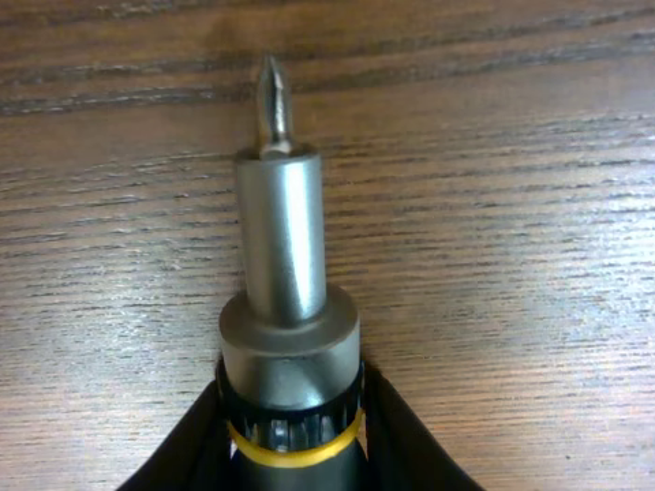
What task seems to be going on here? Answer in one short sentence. A gripper seems to be holding or picking up a screwdriver over a wooden surface.
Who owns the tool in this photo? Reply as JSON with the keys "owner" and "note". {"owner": null, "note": "The photo can't show who owns it."}
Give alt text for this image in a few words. Screwdriver between dark gripper fingers over wood
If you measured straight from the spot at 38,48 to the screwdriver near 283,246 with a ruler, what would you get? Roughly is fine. approx. 4 cm
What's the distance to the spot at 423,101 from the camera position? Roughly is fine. approx. 6 cm
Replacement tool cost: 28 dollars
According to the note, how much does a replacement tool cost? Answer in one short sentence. A replacement tool costs 28 dollars.
